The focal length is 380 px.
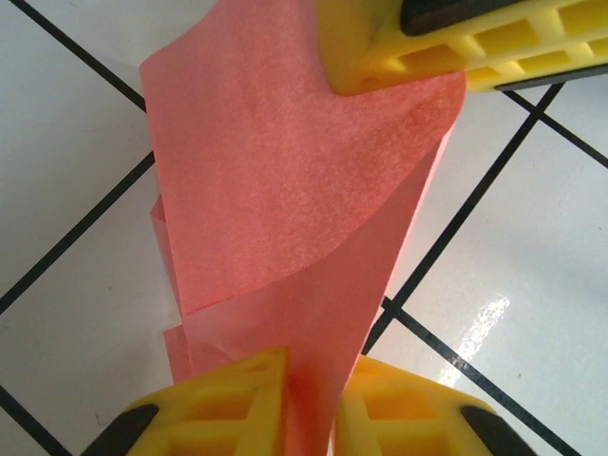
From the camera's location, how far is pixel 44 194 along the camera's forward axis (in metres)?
0.130

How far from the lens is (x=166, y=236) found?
129 mm

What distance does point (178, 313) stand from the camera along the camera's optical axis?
0.124 metres

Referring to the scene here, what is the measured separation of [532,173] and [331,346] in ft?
0.376

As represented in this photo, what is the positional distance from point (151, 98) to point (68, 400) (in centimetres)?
10.6

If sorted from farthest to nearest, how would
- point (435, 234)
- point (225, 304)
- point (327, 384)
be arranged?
point (435, 234) → point (225, 304) → point (327, 384)

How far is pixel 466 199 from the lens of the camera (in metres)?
0.140

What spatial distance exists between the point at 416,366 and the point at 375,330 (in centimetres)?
1.8

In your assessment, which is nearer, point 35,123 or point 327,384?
point 327,384

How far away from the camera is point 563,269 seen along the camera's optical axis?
13.6cm

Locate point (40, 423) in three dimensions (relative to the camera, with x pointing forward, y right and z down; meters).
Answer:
(0.114, -0.080, 0.059)

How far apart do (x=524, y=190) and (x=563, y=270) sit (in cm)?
3.2

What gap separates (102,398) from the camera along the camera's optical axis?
11.7 centimetres

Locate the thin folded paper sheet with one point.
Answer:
(275, 190)

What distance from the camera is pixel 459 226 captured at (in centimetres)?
13.7

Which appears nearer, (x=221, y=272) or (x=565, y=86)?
(x=221, y=272)

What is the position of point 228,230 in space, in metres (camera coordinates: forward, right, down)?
(0.116, -0.023, 0.000)

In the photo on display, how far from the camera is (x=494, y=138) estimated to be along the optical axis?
14.7 centimetres
